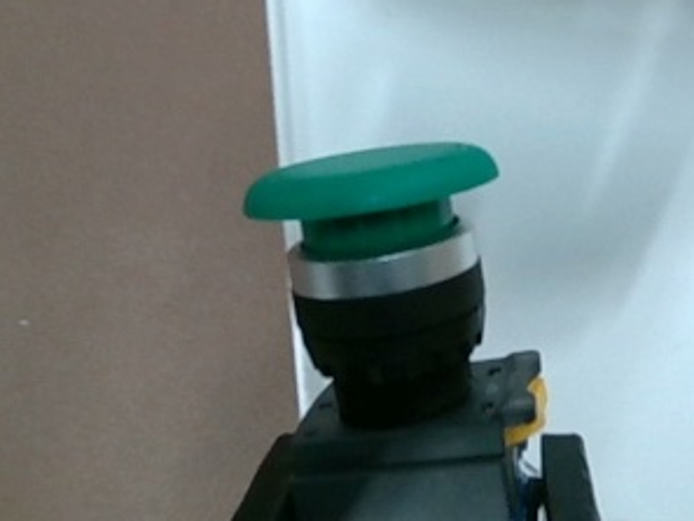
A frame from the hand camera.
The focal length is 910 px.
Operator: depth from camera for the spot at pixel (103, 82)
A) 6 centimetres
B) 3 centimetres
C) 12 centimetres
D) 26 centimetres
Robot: D
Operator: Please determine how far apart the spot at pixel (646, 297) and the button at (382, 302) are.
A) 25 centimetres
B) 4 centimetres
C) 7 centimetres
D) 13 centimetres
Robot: D
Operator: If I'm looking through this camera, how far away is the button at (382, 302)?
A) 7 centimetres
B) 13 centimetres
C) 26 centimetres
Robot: B
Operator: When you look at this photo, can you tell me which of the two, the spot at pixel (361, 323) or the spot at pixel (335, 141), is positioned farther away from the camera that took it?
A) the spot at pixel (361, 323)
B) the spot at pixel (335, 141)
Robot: B
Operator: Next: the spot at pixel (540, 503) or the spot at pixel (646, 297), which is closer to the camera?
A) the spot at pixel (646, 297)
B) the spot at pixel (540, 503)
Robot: B
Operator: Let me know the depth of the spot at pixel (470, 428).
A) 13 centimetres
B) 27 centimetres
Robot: A
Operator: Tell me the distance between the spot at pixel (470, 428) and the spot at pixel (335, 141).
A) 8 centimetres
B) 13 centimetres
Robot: B
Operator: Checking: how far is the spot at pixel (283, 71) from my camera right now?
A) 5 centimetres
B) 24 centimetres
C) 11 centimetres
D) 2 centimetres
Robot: B
